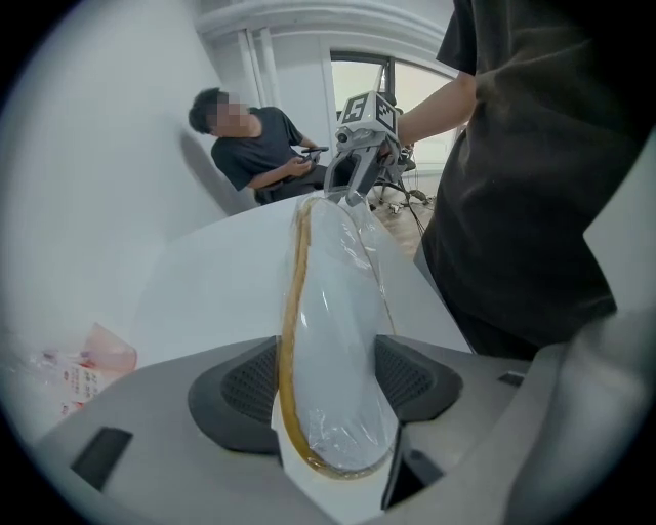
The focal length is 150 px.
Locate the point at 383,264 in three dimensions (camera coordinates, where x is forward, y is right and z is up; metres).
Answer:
(0.235, 0.085, -0.004)

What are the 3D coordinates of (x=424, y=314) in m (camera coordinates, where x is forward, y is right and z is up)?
(0.176, 0.123, -0.069)

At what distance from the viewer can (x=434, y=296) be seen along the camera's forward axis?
18.9 centimetres

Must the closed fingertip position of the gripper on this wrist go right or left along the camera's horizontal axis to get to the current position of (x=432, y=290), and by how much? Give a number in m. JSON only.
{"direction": "right", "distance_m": 0.137}

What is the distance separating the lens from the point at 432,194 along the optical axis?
164.1cm

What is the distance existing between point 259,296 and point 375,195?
187.5 cm

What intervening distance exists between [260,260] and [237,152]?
759 mm

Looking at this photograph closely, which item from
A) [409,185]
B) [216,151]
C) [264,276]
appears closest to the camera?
[264,276]

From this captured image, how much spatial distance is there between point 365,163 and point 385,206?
5.131ft

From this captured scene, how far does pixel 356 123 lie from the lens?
196 millimetres

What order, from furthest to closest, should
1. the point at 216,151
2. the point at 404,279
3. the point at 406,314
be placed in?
the point at 216,151, the point at 404,279, the point at 406,314

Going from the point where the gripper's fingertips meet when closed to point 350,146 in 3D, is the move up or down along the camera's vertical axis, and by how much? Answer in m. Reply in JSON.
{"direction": "up", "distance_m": 0.255}

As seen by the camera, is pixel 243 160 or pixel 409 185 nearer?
pixel 243 160

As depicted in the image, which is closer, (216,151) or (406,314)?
(406,314)

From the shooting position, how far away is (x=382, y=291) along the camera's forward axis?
204 millimetres

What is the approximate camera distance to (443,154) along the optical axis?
1931 mm

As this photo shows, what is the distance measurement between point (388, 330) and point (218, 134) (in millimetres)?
1025

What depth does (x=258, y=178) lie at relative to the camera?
0.80m

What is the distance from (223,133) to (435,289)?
1008 mm

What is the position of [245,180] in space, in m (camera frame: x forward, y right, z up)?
(0.775, -0.486, 0.465)

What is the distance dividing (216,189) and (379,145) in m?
0.96

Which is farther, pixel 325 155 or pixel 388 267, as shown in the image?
pixel 325 155

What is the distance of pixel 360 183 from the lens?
207mm

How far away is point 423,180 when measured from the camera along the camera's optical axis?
1.86 m

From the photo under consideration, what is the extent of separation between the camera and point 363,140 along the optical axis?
0.699ft

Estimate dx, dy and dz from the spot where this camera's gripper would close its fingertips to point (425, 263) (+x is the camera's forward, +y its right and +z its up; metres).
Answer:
(0.113, 0.144, 0.051)

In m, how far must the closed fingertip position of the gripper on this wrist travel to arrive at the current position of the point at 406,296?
0.13
